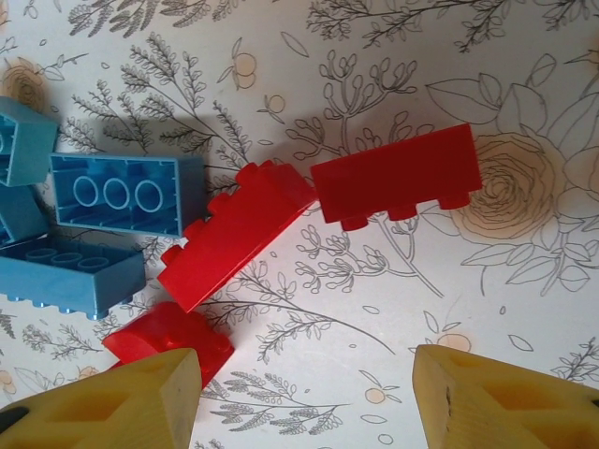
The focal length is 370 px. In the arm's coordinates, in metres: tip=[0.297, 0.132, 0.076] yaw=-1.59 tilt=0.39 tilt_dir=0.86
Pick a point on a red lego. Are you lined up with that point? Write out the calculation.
Red lego: at (433, 166)
Spot straight below the gripper: (350, 280)
Error right in the picture: about 0.030 m
Error up in the picture: about 0.049 m
Picture right, in the arm's axes = (cos(yaw), sin(yaw)) = (cos(-1.59), sin(-1.59)) = (-0.019, -1.000)
Picture up, in the arm's axes = (-sin(yaw), cos(yaw)) = (1.000, -0.019)
Move = error right * picture right + error up * picture up = 0.030 * (-0.019, -1.000) + 0.049 * (1.000, -0.019) = (0.048, -0.031) m
Goal = tip + move = (0.297, 0.132) + (0.048, -0.031) = (0.345, 0.101) m
Length of the move = sqrt(0.048^2 + (-0.031)^2) = 0.057 m
Lined up (within 0.02 m)? 0.057 >= 0.02, so no
